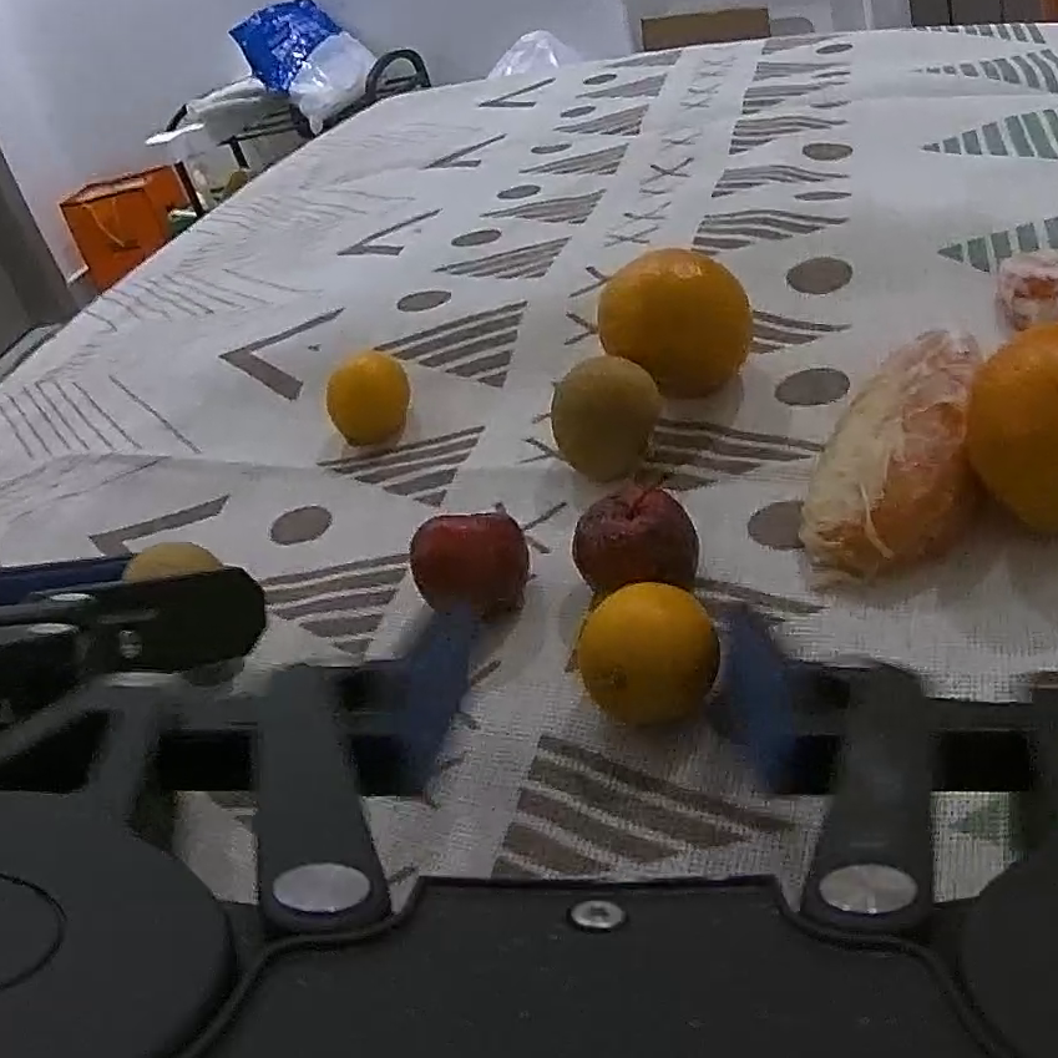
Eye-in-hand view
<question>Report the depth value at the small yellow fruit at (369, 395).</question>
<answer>Roughly 25.3 centimetres.</answer>
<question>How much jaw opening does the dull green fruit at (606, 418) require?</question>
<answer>I'd say 2.5 centimetres.</answer>
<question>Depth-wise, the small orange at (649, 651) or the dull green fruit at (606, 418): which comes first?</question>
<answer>The small orange is in front.</answer>
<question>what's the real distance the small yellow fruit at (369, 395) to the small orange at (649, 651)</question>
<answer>I'd say 13.0 centimetres.</answer>
